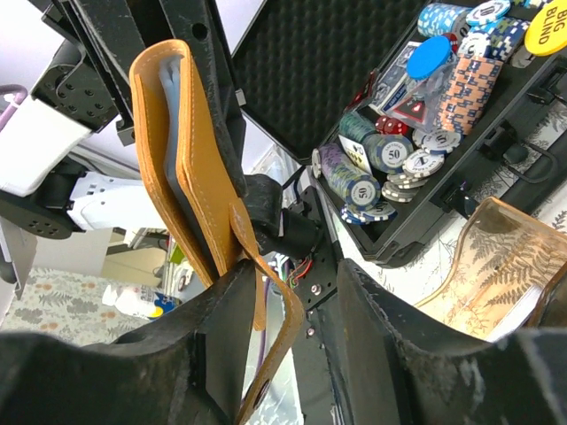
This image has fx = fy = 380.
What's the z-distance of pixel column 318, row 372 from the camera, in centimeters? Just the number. 45.0
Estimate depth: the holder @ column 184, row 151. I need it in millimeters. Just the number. 118
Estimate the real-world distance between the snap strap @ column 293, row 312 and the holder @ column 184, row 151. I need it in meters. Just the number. 0.071
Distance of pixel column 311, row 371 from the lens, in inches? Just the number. 18.2
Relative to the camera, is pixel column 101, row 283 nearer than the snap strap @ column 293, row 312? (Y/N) N
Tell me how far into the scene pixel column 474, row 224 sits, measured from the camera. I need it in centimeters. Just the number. 30.9
